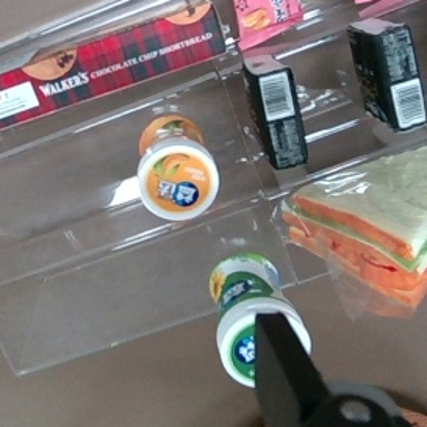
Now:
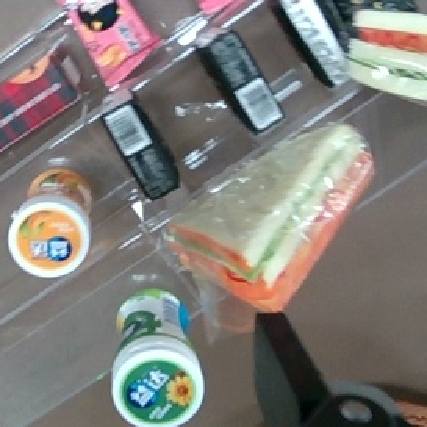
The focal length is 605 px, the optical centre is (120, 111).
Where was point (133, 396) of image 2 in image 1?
[241, 350]
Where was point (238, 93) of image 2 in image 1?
[393, 87]
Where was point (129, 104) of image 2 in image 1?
[284, 71]
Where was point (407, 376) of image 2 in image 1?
[420, 389]
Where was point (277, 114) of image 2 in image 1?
[422, 118]
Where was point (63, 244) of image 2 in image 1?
[191, 191]
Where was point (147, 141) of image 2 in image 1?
[291, 111]
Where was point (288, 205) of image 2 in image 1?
out of view
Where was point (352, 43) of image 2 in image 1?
out of view
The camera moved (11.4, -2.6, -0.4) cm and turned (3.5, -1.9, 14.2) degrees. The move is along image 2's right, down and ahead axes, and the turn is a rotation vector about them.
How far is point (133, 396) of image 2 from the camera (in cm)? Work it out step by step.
Same point in image 1: (241, 350)
Lens distortion: small
With the camera's turn undone = (241, 350) rotated by (-3.5, 1.9, -14.2) degrees = (327, 355)
Shift in x = 327 - 133 = 194 px
Pixels from centre = 327 - 120 = 207 px
Depth = (focal length * move right - pixels from centre * move ahead) / shift = (605 * 11.4 - 207 * (-0.4)) / 194 = (6897 - (-82.8)) / 194 = 6979.8 / 194 = 36.0 cm
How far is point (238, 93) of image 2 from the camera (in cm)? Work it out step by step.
Same point in image 1: (393, 87)
Lens distortion: small
With the camera's turn undone = (393, 87) rotated by (-3.5, 1.9, -14.2) degrees = (406, 54)
Shift in x = 406 - 238 = 168 px
Pixels from centre = 406 - 120 = 286 px
Depth = (focal length * move right - pixels from centre * move ahead) / shift = (605 * 11.4 - 286 * (-0.4)) / 168 = (6897 - (-114.4)) / 168 = 7011.4 / 168 = 41.7 cm
